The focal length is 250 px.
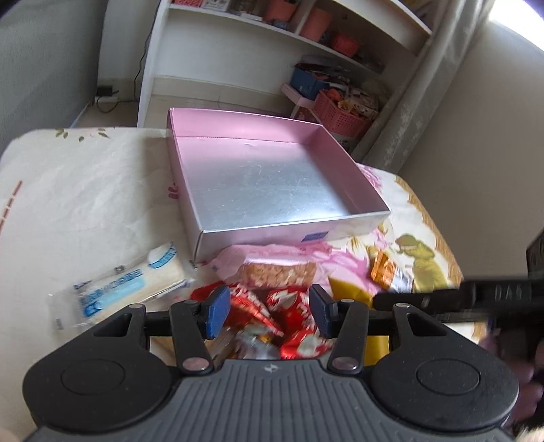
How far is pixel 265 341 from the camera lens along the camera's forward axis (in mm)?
171

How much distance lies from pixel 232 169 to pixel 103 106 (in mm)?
856

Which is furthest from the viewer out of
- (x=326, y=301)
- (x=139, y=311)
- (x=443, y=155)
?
(x=443, y=155)

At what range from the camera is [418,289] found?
1.006 feet

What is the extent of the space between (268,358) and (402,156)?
1003 mm

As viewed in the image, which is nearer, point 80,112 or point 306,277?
point 306,277

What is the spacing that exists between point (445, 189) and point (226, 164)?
2.901 feet

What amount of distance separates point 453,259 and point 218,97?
112.3cm

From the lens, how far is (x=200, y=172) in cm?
28.2

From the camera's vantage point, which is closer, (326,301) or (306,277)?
(326,301)

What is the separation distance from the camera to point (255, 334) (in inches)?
6.84

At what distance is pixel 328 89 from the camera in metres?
0.920

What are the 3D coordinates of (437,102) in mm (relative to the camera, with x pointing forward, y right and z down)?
(727, 647, -496)

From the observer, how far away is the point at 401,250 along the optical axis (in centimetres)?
34.3

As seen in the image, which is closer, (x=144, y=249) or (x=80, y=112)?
(x=144, y=249)

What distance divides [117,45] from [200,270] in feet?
3.354

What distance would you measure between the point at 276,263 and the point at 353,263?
0.128 m

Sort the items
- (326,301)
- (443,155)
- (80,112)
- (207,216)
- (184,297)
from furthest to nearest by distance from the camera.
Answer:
(443,155)
(80,112)
(207,216)
(184,297)
(326,301)

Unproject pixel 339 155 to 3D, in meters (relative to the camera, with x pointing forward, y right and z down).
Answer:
(0.371, 0.108, -0.117)

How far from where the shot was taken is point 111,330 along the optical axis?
7.3cm

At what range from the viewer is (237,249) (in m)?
0.200

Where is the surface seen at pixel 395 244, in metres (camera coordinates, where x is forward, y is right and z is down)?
(0.347, 0.190, 0.020)

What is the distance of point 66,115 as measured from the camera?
505 mm
